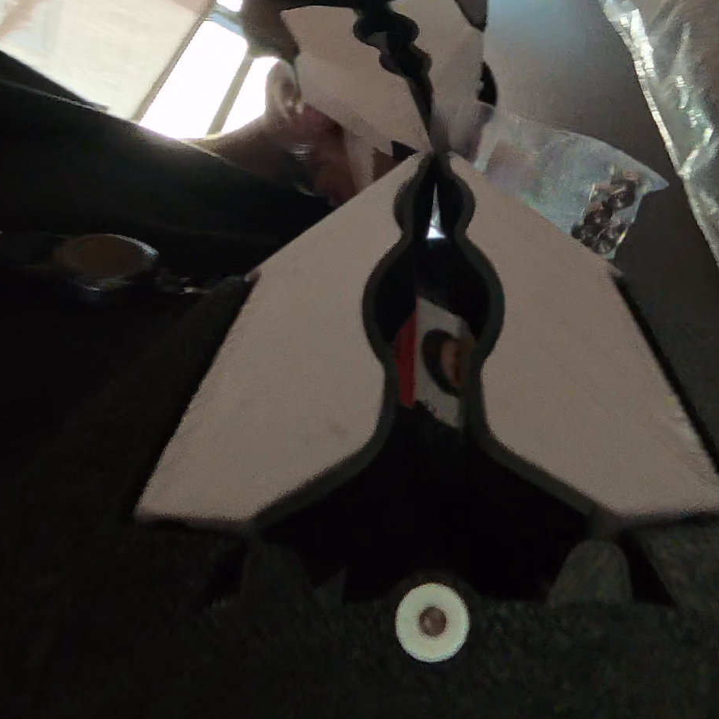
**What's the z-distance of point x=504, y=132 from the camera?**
14.3 centimetres or so.

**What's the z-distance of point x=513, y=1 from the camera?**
35.6 centimetres or so.

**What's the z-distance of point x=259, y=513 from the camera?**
7.1 centimetres or so.

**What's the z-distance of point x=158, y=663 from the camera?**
5.8 centimetres or so.

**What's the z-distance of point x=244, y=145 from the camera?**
32.2 centimetres or so.

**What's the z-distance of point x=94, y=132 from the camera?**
29.0 centimetres or so.

